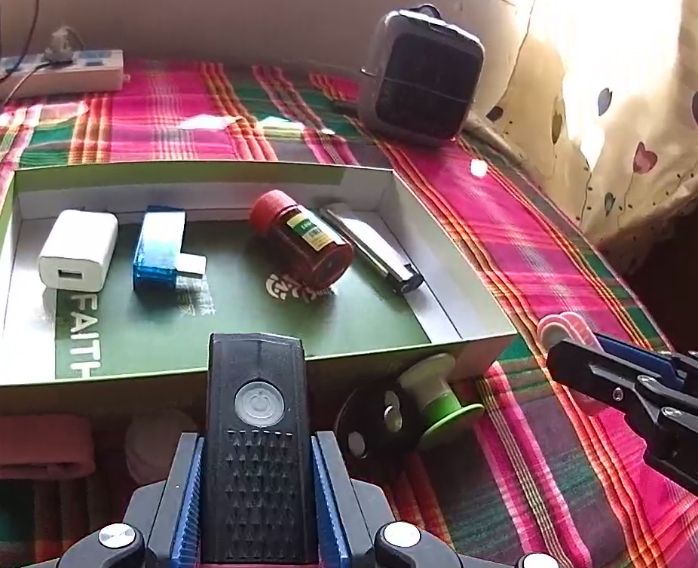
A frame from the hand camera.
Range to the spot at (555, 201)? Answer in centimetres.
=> About 64.8 centimetres.
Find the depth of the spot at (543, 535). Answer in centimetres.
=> Around 18.5 centimetres.
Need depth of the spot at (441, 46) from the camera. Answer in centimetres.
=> I'd estimate 41.2 centimetres.
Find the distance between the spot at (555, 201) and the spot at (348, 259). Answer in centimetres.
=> Straight line: 52.0 centimetres.
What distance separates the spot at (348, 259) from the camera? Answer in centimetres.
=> 25.1 centimetres from the camera.
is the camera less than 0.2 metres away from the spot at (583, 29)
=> No
